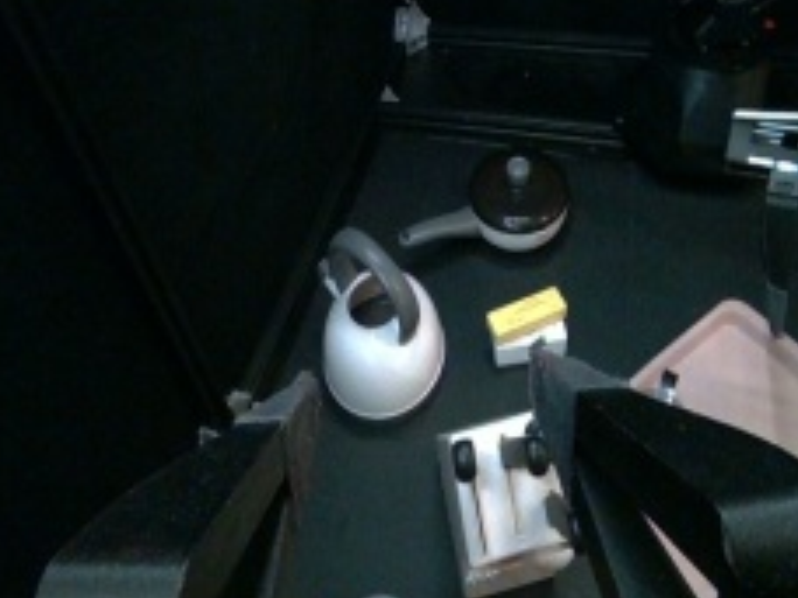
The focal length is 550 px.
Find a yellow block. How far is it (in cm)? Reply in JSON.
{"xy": [544, 309], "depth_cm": 52.6}
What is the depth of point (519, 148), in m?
0.657
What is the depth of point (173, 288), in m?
0.433
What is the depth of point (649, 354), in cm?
52.2
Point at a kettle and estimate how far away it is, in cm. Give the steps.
Position in the image: (383, 340)
Endpoints: (325, 325), (437, 321)
Apparent span = √((437 − 325)² + (325 − 321)²) = 112 px
Physical span ≈ 10.6 cm
Depth = focal length × physical span ÷ apparent span = 550 × 10.6 ÷ 112 = 52.1 cm
